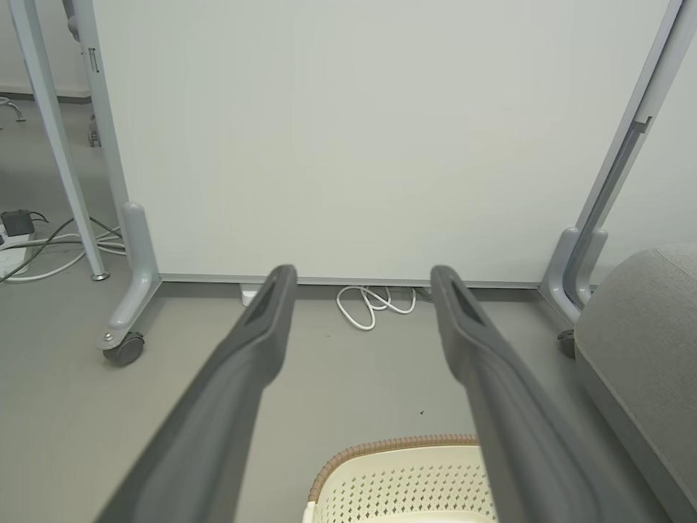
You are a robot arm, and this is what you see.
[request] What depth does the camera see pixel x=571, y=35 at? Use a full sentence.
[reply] The distance between the lens and pixel x=571, y=35 is 563 millimetres.
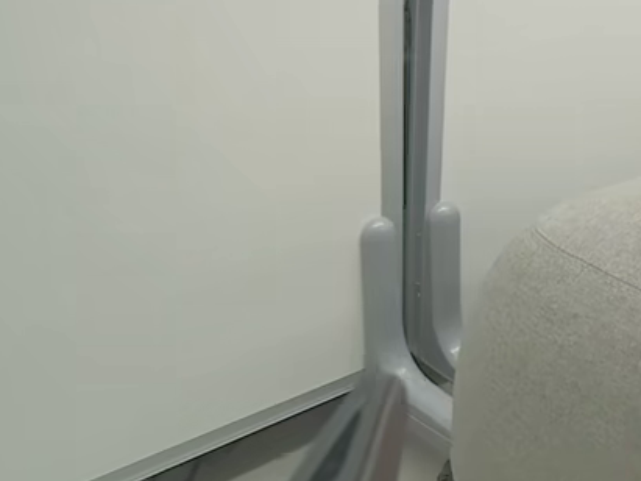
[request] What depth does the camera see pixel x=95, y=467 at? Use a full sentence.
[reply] The distance between the lens and pixel x=95, y=467 is 674 millimetres.
